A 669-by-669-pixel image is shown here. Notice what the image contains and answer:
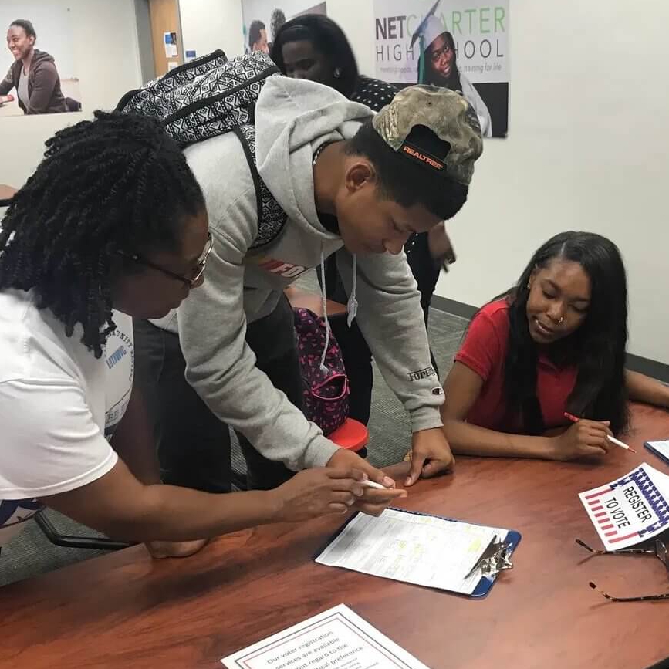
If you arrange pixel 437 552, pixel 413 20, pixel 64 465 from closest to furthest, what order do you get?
1. pixel 64 465
2. pixel 437 552
3. pixel 413 20

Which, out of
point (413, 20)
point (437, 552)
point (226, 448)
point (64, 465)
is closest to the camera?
point (64, 465)

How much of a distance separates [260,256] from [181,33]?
19.1ft

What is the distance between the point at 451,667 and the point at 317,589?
0.77 feet

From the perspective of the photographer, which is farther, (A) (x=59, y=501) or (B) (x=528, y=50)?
(B) (x=528, y=50)

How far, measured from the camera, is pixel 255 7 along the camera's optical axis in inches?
227

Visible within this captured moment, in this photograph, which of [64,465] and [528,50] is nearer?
[64,465]

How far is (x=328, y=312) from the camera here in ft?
7.33

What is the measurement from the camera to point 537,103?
3.70m

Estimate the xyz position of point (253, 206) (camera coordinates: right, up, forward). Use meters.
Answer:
(-0.13, 0.20, 1.20)

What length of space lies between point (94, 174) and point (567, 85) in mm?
3108

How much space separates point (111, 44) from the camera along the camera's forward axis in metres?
6.97

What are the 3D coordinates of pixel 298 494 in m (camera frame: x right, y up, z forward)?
(-0.05, -0.24, 1.15)

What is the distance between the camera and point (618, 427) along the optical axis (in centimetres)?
164

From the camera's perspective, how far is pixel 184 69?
133 cm

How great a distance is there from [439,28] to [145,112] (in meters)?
3.19

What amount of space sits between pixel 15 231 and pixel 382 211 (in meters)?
0.54

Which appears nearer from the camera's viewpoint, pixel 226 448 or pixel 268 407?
pixel 268 407

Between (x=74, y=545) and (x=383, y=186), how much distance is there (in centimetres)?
168

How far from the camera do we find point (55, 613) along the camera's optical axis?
1057mm

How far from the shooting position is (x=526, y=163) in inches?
151

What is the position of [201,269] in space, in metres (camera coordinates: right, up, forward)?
(-0.17, 0.08, 1.01)

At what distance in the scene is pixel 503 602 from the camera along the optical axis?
1.07 meters
